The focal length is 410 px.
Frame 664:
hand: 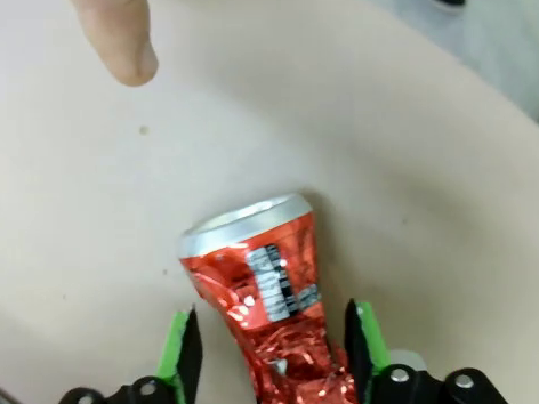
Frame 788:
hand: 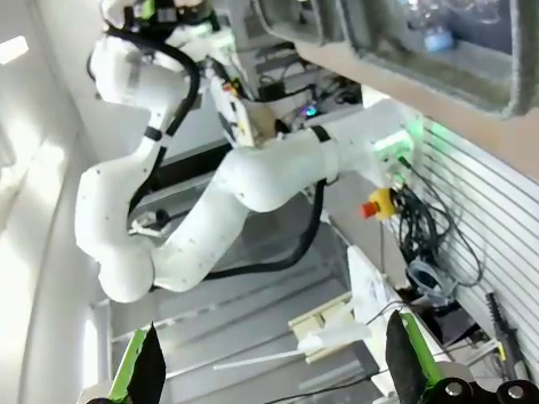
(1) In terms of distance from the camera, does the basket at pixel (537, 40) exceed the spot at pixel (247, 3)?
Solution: no
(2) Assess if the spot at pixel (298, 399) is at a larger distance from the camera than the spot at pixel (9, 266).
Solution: yes
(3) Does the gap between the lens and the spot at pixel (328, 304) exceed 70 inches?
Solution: yes
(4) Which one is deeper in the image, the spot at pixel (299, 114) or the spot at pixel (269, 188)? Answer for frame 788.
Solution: the spot at pixel (299, 114)
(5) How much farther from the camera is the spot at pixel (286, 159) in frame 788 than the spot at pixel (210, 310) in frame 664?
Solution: 24.9 inches
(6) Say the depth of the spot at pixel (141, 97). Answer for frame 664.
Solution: 6.6 inches
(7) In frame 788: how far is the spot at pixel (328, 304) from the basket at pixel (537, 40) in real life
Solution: 134.1 inches
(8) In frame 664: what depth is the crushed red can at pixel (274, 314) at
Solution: 4.9 inches
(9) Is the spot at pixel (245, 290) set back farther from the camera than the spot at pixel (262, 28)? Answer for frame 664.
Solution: no
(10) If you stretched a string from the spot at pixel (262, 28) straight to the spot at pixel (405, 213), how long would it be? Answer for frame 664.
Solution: 3.8 inches
